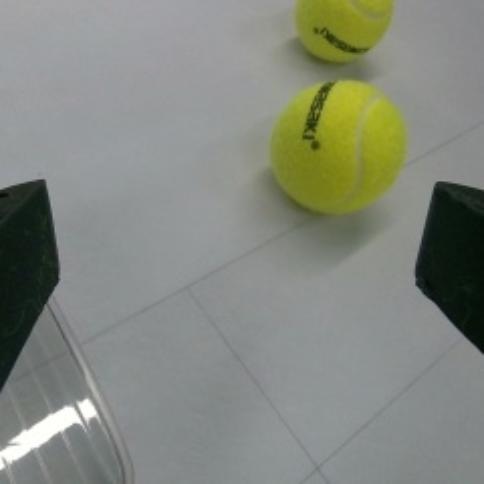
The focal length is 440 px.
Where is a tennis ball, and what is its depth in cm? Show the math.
Position in the image: (339, 132)
Endpoints: (271, 147), (404, 147)
Size in pixels = 404 - 271 = 133 px
Actual size ≈ 6.2 cm
Depth = focal length × actual size / size in pixels = 440 × 6.2 / 133 = 20.5 cm
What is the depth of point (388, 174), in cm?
20.3
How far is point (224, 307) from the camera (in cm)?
19.5
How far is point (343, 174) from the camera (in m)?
0.20
